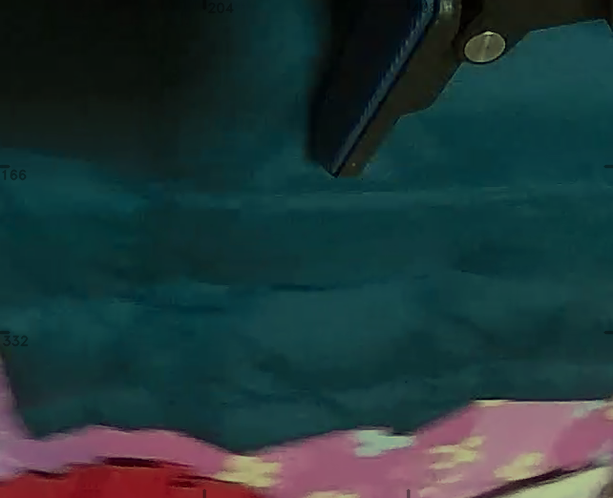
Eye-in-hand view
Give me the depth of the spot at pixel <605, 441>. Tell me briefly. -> The camera is 48.2cm from the spot at pixel <605, 441>.
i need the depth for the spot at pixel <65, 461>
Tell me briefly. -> 29.2cm or so.
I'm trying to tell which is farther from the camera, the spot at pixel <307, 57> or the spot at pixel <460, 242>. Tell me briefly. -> I think the spot at pixel <460, 242>.
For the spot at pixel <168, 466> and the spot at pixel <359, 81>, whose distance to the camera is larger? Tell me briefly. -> It's the spot at pixel <168, 466>.
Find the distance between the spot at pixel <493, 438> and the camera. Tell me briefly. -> It's roughly 41.0cm from the lens.
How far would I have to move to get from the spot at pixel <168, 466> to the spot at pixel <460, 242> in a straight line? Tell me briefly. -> I'd say 22.5cm.
